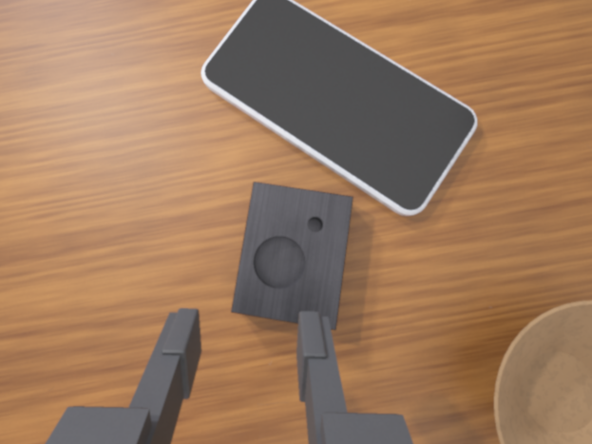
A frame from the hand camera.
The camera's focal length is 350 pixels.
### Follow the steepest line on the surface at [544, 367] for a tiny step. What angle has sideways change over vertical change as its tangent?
90°

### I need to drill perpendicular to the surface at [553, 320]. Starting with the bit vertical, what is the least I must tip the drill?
46°

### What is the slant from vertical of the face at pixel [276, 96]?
90°

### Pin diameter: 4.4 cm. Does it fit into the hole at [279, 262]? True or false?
False

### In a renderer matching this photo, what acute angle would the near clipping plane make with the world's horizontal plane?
6°

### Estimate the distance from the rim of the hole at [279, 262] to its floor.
0.9 cm

